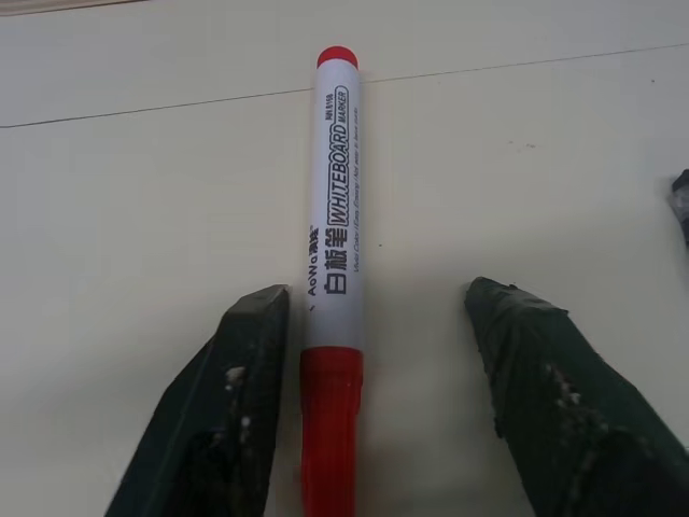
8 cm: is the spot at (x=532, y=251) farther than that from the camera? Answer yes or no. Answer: yes
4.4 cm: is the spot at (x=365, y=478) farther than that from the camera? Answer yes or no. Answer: yes
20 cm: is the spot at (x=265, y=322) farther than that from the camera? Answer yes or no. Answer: no
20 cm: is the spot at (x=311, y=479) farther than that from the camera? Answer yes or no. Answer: no
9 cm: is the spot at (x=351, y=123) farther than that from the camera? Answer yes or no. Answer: yes
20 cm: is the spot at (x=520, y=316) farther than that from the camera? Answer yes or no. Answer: no
